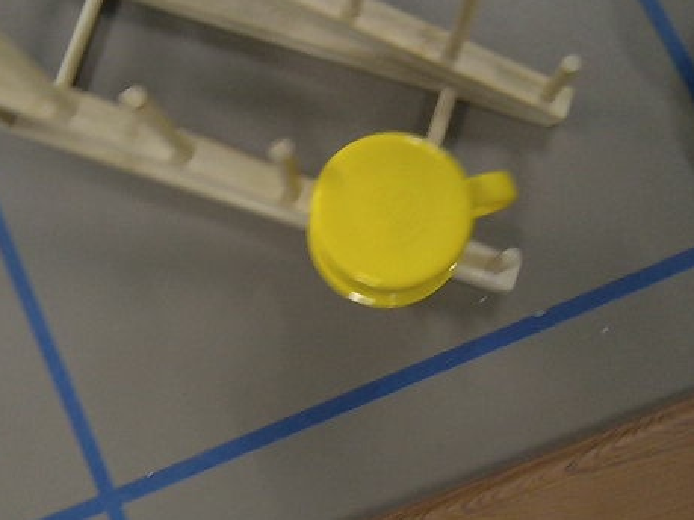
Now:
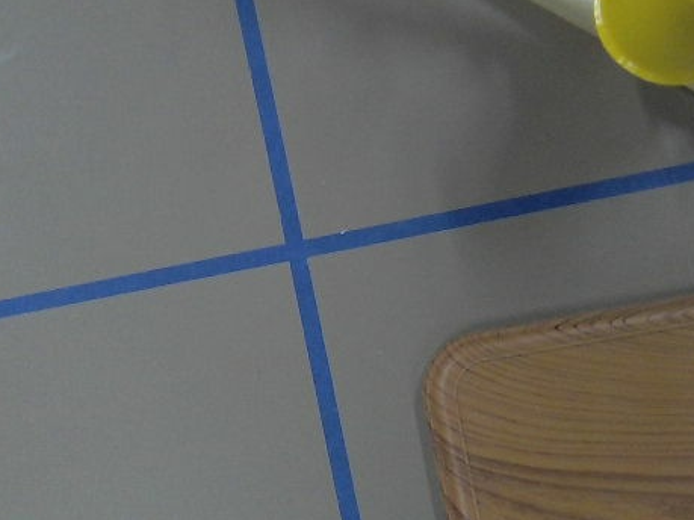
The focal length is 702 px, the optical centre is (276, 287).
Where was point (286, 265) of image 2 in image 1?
[103, 516]
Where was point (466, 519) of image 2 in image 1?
out of view
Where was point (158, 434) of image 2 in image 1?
out of view
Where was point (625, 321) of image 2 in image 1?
[422, 518]
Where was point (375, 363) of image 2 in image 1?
out of view
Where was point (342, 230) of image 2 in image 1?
[150, 474]
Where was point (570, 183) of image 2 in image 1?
[352, 386]
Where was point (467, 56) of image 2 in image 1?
[233, 284]
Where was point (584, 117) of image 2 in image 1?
[353, 320]
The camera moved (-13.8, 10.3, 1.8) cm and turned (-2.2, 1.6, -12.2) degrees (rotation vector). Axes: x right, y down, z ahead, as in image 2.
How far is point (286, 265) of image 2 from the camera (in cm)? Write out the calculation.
Match in image 1: (103, 516)
Lens distortion: small
Without the rotation = (103, 516) rotated by (2.2, -1.6, 12.2) degrees = (42, 445)
Disparity in x = 42 − 286 = -244 px
Pixels from centre = 42 − 276 = -234 px
Depth = (focal length × move right − pixels from centre × move ahead) ÷ disparity = (702 × (-13.8) − (-234) × 1.8) ÷ (-244) = (-9687.6 − (-421.2)) ÷ (-244) = -9266.4 ÷ (-244) = 38.0 cm
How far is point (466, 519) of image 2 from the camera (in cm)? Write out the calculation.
Match in image 1: out of view, so can't triangulate
Depth by eye ≈ 35.6 cm
